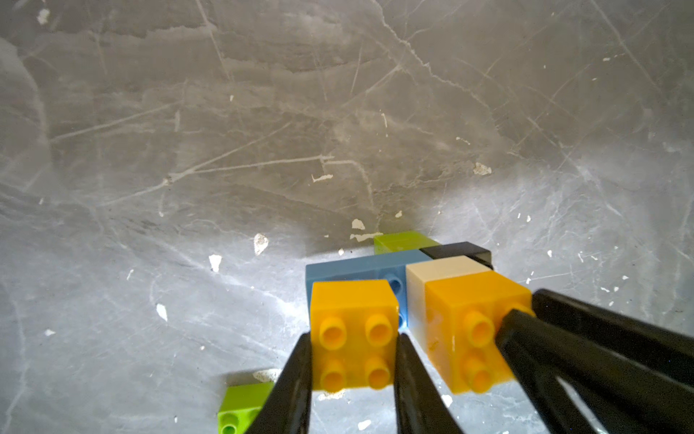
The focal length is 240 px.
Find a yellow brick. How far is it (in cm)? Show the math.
Position in the image: (352, 308)
Opposite edges: (311, 337), (397, 335)
Apparent size = √((397 - 311)² + (337 - 335)²) = 86 px
True size ≈ 3.0 cm
Depth = focal length × true size / apparent size = 240 × 3.0 / 86 = 8.4 cm
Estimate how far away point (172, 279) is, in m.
0.151
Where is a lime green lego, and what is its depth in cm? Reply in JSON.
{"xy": [244, 398], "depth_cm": 15.8}
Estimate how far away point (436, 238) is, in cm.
18.2
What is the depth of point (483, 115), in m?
0.177
